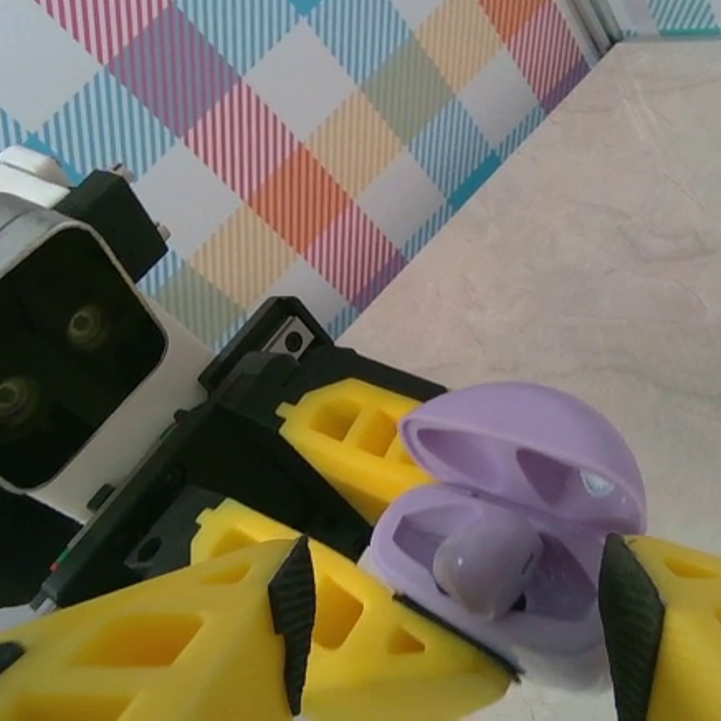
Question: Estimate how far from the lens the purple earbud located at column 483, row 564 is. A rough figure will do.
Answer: The depth is 0.10 metres.

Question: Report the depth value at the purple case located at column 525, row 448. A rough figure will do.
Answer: The camera is 0.11 metres from the purple case located at column 525, row 448.

